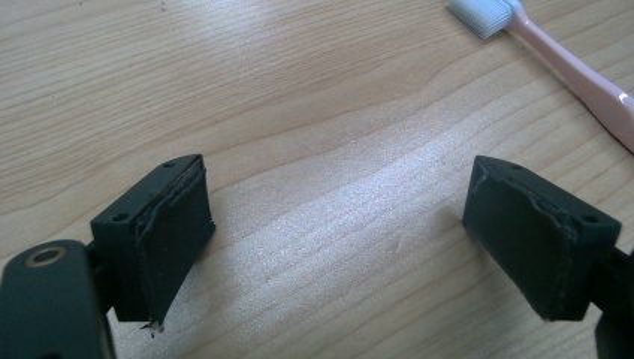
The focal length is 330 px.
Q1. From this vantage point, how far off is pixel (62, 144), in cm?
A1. Somewhere near 11 cm.

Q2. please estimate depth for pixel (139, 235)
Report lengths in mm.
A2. Around 62 mm.

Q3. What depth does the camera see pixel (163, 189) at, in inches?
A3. I'd say 3 in.

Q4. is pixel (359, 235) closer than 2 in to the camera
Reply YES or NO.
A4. NO

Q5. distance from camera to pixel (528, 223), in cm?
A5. 7 cm or so.

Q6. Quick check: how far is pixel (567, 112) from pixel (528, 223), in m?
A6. 0.08 m or so.

